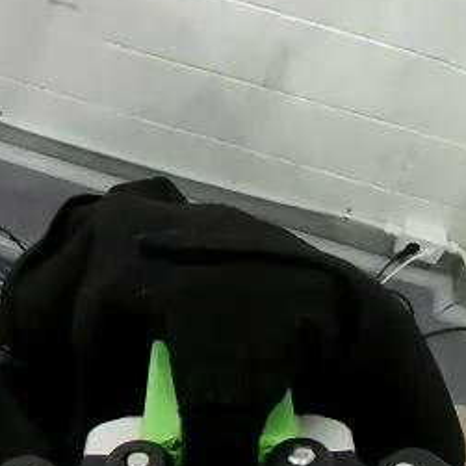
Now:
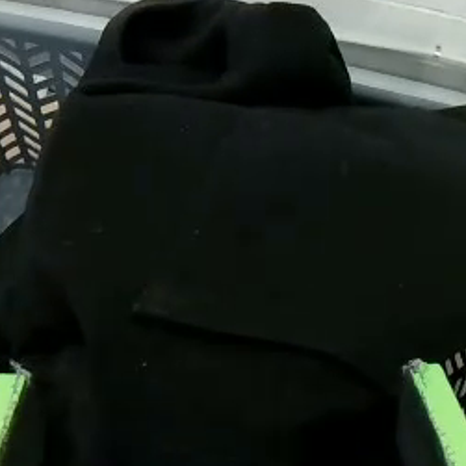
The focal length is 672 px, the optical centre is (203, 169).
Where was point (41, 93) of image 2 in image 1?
out of view
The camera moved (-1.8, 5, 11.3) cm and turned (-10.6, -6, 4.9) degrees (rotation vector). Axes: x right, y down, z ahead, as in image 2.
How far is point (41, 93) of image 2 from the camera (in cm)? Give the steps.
Same point in image 1: out of view, so can't triangulate
Depth by eye ≈ 35.3 cm
